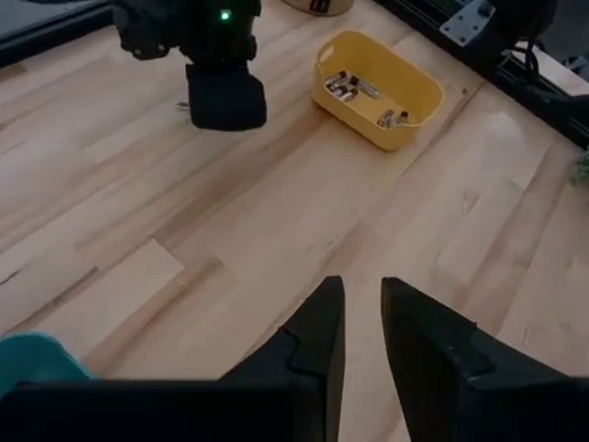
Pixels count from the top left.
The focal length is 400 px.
Does the yellow tray near column 354, row 54 measure less than 70 millimetres from side to side? Yes or no?
no
